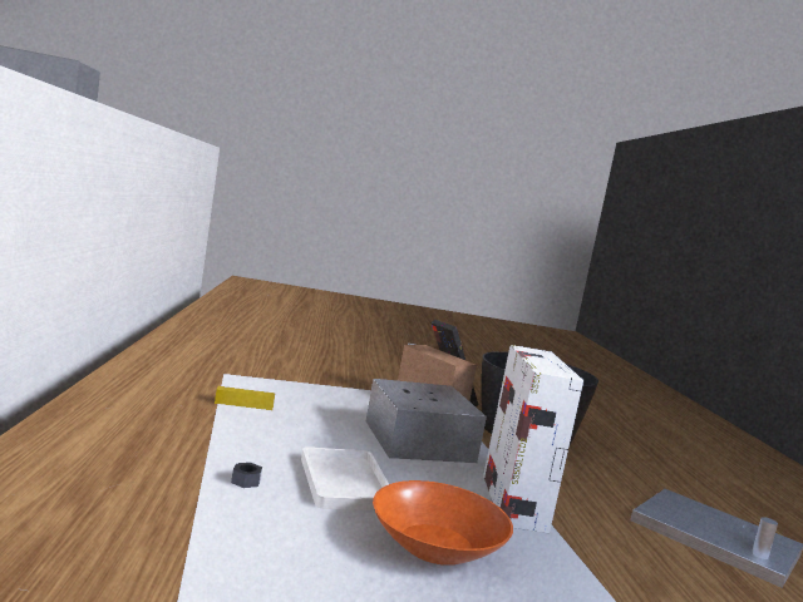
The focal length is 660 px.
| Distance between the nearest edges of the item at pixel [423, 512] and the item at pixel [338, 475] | 1.4 cm |
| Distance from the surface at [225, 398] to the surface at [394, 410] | 22.5 cm |
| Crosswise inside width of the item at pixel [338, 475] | 6.9 cm |
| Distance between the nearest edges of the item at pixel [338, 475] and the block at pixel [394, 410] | 3.1 cm |
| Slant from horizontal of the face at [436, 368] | 90° |
